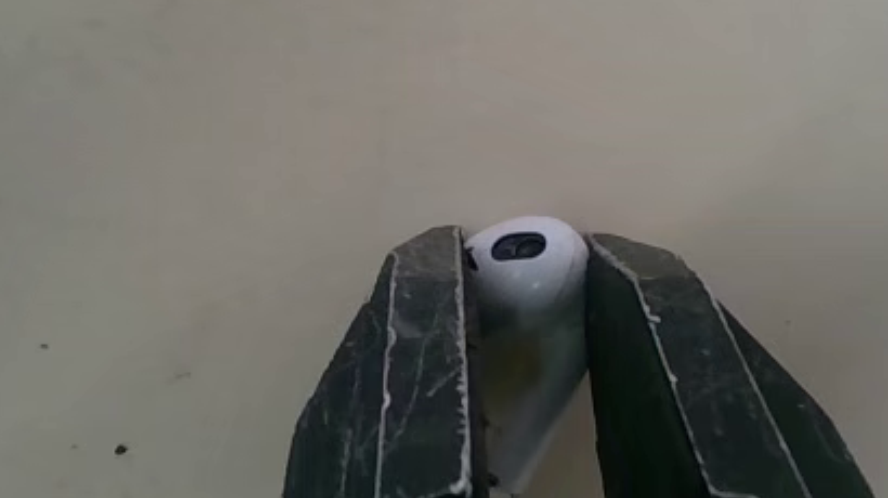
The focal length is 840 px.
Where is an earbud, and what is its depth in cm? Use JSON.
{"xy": [527, 273], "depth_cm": 9.1}
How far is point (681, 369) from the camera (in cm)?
6.9
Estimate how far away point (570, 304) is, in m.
0.093
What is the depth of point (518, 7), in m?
0.122
